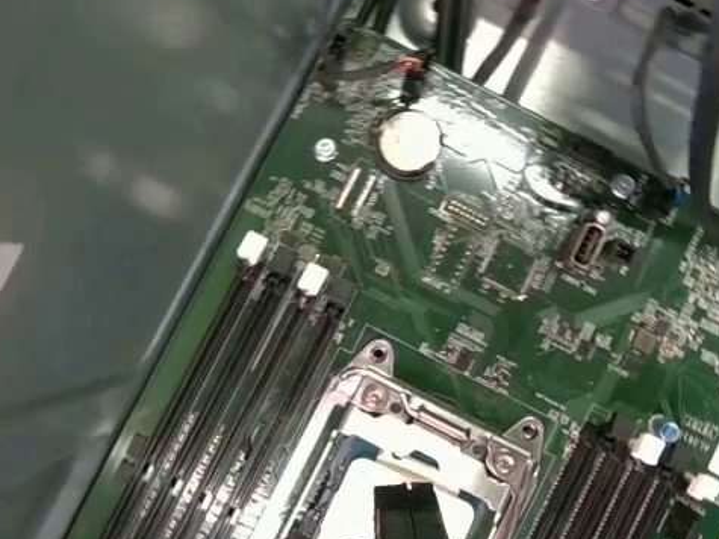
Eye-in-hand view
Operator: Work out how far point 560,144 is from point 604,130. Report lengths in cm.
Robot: 2.6 cm.
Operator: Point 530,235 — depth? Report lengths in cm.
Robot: 20.0 cm.
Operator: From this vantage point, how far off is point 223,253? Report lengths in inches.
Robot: 7.8 in.
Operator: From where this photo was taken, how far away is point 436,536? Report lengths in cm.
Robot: 12.3 cm.
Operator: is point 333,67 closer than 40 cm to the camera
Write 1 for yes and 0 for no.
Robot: 1
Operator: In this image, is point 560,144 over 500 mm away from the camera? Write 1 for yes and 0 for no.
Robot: 0
